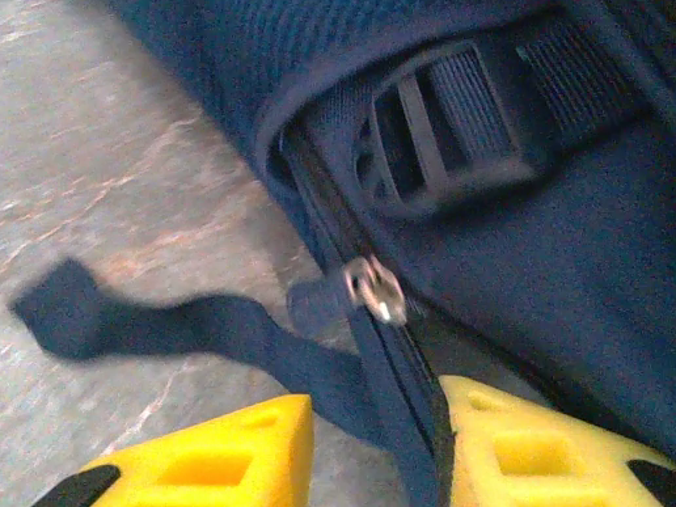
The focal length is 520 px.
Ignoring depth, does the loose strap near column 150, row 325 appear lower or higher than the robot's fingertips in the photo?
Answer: In the photo, the loose strap near column 150, row 325 appears higher than the robot's fingertips.
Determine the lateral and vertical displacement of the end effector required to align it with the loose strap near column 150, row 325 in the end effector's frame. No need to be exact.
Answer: Aligning the claw with the loose strap near column 150, row 325 in the gripper's own frame takes 79mm to the left and 43mm down.
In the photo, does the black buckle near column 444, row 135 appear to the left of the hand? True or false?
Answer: false
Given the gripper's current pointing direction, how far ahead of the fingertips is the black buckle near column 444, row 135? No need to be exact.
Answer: The forward distance from the fingertips along the approach axis to the black buckle near column 444, row 135 is 29mm.
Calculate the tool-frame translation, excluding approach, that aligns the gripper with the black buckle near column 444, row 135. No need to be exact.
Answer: The sideways and vertical offset from the gripper's axis to the black buckle near column 444, row 135 is 14mm to the right and 42mm up.
